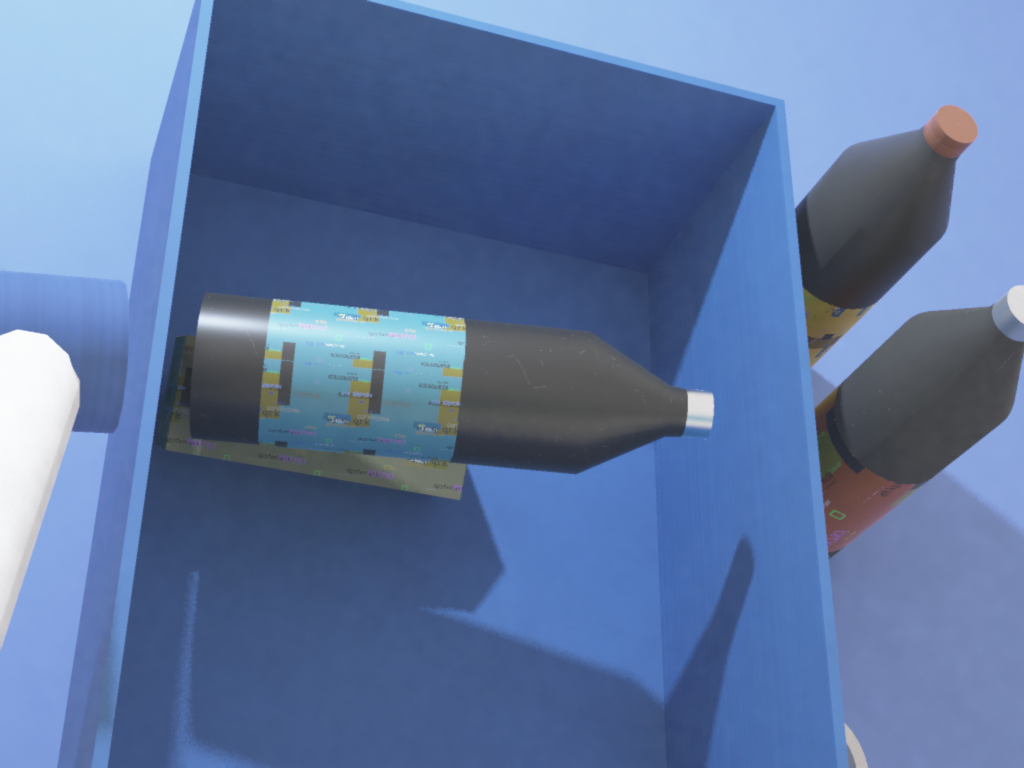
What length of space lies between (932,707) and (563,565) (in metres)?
0.30

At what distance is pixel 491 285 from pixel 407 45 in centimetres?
22.8

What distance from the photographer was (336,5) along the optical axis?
1053 millimetres

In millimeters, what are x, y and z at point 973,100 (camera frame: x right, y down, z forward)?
(435, -267, 1556)

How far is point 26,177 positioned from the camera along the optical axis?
1157 millimetres

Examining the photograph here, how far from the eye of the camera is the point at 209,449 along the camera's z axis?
40.67 inches

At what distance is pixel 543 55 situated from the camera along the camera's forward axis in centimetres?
109.1

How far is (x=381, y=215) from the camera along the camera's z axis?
4.085 feet

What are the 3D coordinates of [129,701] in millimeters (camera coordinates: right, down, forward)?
(-232, 193, 1001)

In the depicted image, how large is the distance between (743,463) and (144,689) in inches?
15.95

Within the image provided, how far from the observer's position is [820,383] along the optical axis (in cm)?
131.9

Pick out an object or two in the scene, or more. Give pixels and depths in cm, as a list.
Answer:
- bottle (426, 387): 95.7 cm

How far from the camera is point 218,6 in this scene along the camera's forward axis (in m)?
1.05

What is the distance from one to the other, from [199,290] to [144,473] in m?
0.34

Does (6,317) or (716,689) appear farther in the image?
(716,689)

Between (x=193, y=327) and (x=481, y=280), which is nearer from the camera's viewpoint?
(x=193, y=327)

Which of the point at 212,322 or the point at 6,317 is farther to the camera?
the point at 212,322

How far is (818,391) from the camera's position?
131.4 centimetres
